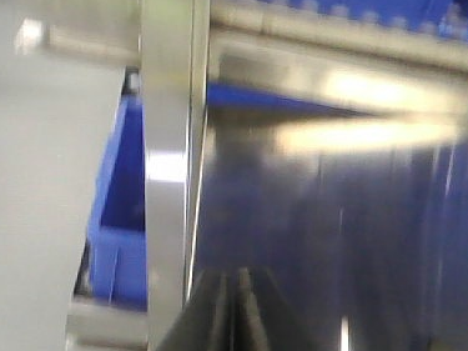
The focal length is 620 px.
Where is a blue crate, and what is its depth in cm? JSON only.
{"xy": [115, 234], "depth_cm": 85.8}
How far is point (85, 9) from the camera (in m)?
0.611
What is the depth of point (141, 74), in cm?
60.0
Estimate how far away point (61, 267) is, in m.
1.468
